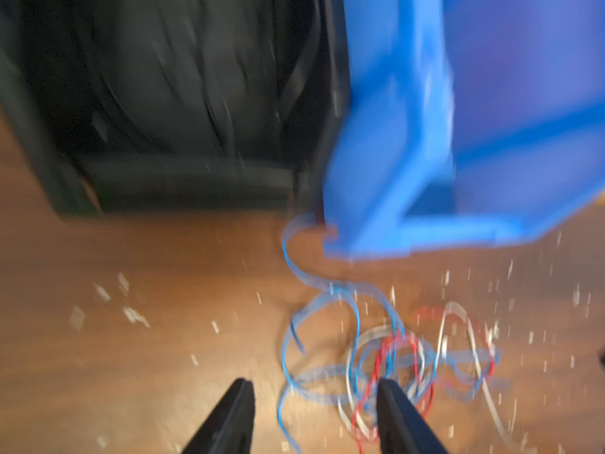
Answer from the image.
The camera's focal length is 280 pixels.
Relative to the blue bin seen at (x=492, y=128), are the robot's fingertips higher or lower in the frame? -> The robot's fingertips are lower in the frame.
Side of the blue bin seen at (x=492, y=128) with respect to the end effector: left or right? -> Right!
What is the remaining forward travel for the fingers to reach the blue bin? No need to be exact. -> The blue bin: 157 mm.
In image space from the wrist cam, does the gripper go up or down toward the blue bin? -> Up in the wrist-cam view.
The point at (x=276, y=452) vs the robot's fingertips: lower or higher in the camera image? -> In the camera image, the point at (x=276, y=452) appears lower than the robot's fingertips.
